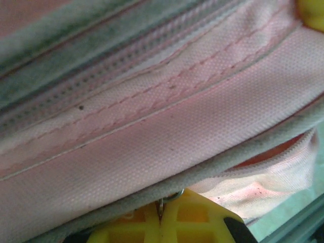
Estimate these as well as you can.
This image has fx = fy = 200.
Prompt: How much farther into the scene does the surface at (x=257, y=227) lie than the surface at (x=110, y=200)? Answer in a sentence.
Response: The front-to-back separation from the surface at (x=110, y=200) back to the surface at (x=257, y=227) is 0.226 metres.

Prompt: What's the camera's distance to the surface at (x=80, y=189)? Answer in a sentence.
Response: Looking through the camera, the surface at (x=80, y=189) is about 0.062 metres away.

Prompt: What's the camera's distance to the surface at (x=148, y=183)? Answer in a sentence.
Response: As far as I can tell, the surface at (x=148, y=183) is 0.062 metres from the camera.

